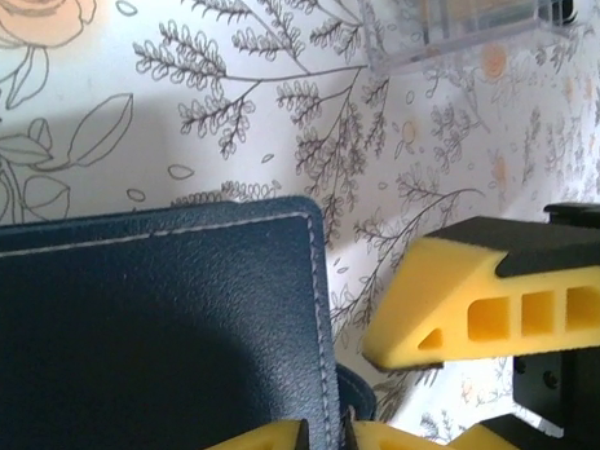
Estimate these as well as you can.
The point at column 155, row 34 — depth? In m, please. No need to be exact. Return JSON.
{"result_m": 0.12}
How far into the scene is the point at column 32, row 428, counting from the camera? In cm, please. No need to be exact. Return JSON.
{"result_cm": 9}
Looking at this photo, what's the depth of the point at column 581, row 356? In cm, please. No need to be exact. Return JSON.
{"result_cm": 16}
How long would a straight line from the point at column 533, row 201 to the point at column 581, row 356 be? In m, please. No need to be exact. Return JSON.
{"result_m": 0.17}
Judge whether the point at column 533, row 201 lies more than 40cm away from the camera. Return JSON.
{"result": false}
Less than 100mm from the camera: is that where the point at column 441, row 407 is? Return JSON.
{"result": false}
